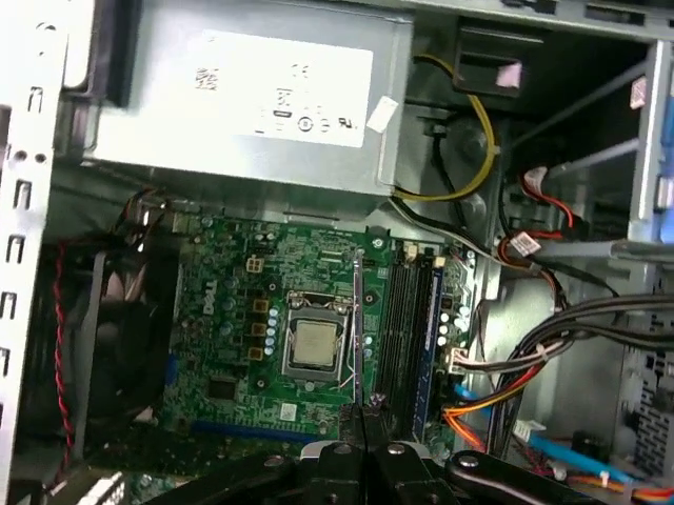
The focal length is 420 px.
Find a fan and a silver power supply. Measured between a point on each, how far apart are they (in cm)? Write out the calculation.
Fan: pixel (127, 337), depth ≈ 21.6 cm
Silver power supply: pixel (243, 95), depth ≈ 17.9 cm
Offset across the image ≈ 13.1 cm
Depth offset = 21.6 - 17.9 = 3.7 cm
Straight-line distance = √(offset across the image² + depth offset²) = √(13.1² + 3.7²) = 13.6 cm
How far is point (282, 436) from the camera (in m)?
0.314
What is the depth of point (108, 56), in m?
0.169
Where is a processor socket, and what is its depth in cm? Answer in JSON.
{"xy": [313, 348], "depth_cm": 31.7}
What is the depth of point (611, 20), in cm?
17.5
